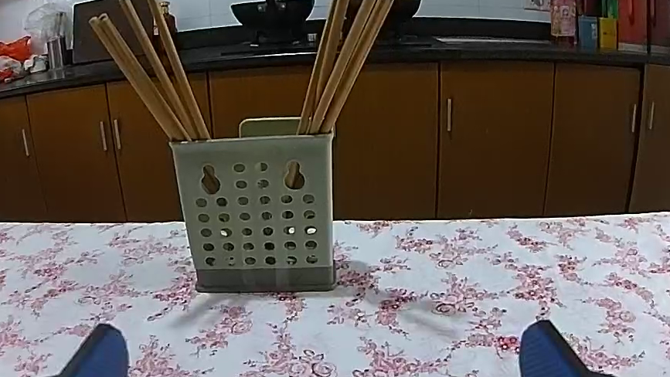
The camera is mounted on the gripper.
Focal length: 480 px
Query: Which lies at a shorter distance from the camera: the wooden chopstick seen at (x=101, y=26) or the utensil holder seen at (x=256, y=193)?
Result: the wooden chopstick
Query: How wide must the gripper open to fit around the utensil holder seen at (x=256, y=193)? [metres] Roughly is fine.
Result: approx. 0.13 metres
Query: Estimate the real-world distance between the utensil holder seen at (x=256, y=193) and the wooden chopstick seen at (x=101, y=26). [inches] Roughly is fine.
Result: approx. 7 inches
